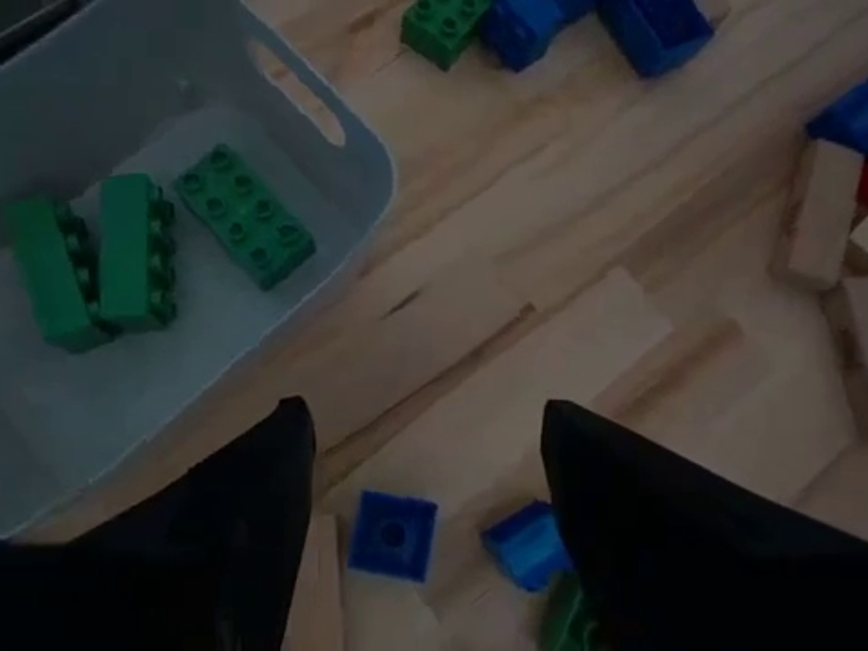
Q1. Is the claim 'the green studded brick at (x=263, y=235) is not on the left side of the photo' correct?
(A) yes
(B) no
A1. B

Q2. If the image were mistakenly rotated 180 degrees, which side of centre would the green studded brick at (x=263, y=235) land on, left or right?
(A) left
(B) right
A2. B

